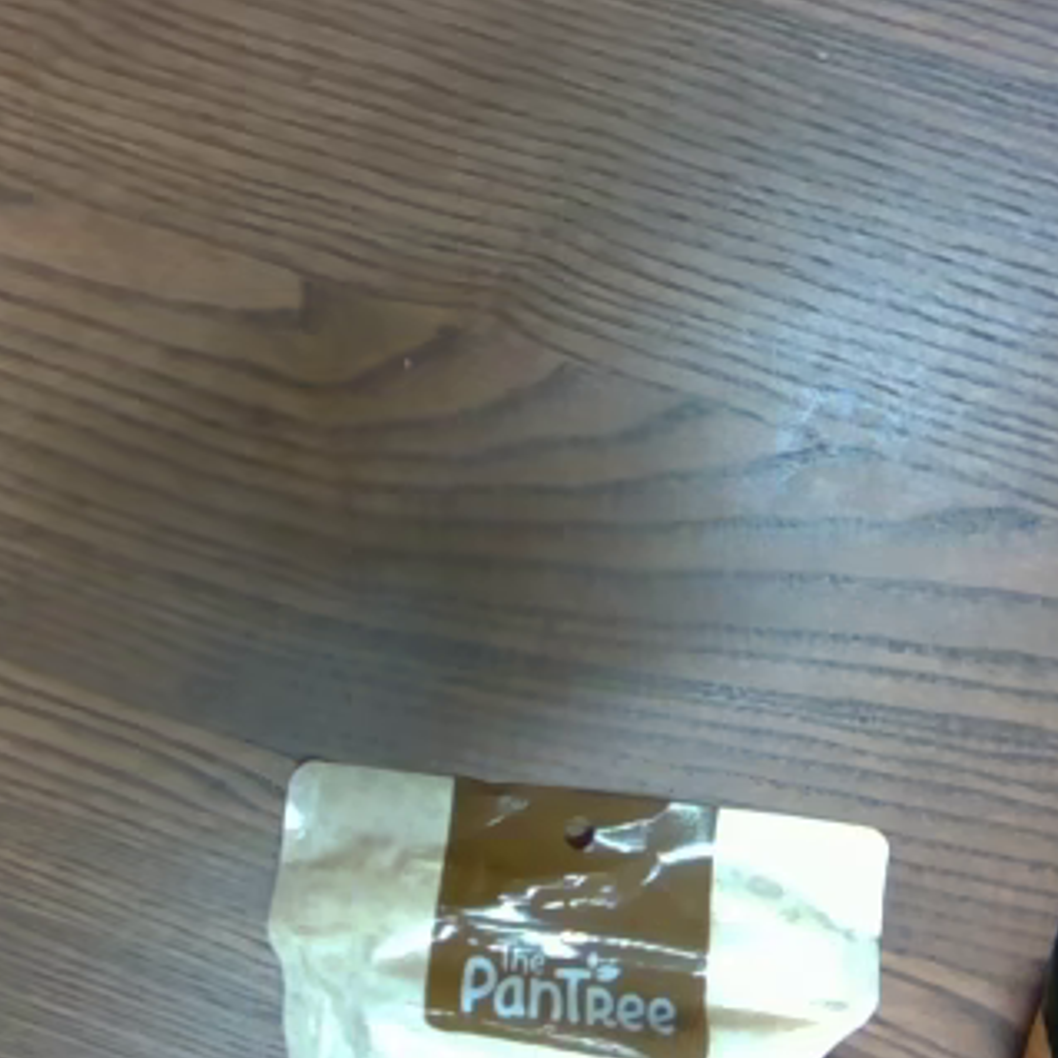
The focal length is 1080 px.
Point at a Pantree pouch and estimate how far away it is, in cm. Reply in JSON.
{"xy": [578, 960], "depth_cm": 27.1}
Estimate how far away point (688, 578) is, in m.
0.271
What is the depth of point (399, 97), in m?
0.258
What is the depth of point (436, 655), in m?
0.281
